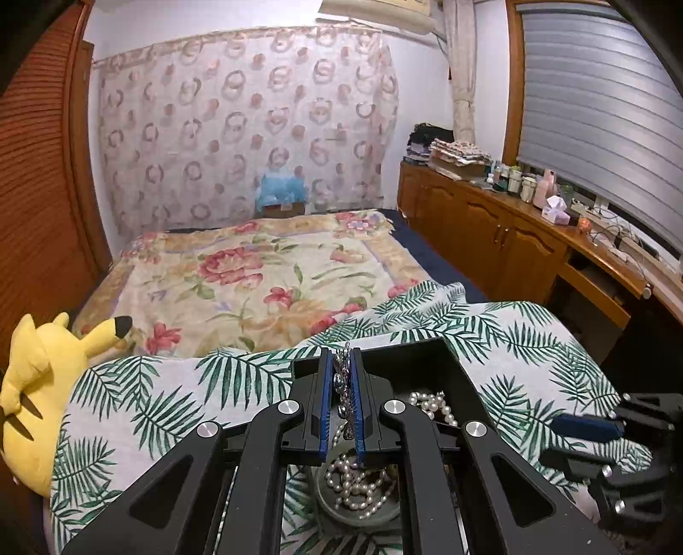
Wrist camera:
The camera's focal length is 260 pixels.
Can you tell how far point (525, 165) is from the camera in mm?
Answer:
1337
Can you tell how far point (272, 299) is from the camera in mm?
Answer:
777
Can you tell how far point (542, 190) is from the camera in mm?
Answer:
1054
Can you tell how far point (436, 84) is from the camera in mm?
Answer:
1586
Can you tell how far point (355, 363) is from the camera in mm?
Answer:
108
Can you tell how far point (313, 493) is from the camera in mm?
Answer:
146
